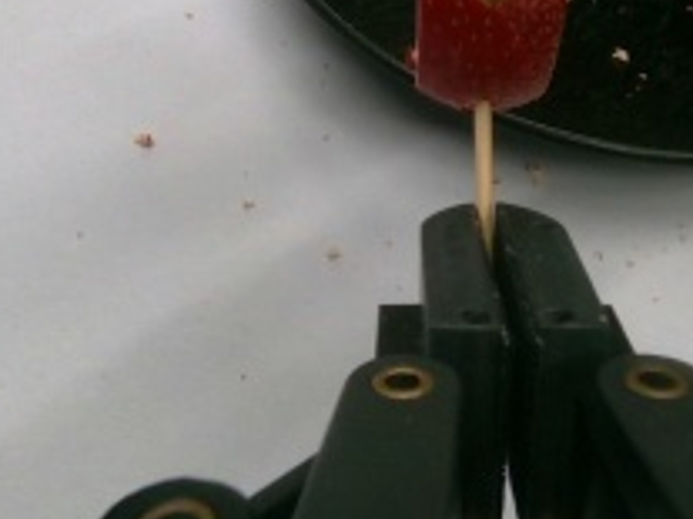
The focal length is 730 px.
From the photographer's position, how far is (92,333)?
0.509 ft

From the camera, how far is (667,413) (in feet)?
0.21

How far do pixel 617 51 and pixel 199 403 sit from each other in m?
0.14

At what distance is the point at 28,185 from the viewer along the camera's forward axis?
17.5 centimetres

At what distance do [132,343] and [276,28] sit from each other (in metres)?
0.10

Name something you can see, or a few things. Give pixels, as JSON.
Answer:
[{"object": "thin wooden skewer", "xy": [480, 159]}]

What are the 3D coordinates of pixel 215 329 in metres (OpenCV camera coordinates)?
(-0.027, 0.015, 0.156)

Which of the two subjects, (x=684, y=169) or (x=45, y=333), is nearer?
(x=45, y=333)

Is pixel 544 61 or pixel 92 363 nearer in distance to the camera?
pixel 544 61

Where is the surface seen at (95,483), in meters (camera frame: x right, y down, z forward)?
(-0.045, 0.041, 0.139)

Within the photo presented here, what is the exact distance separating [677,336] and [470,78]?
89mm

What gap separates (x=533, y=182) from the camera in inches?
7.09

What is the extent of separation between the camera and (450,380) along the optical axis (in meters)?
0.07

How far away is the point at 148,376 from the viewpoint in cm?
15.1

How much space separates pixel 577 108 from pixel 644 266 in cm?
4.1

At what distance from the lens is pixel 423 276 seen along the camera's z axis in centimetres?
8.9

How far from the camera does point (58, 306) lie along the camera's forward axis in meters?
0.16

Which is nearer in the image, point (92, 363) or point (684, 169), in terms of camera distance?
point (92, 363)
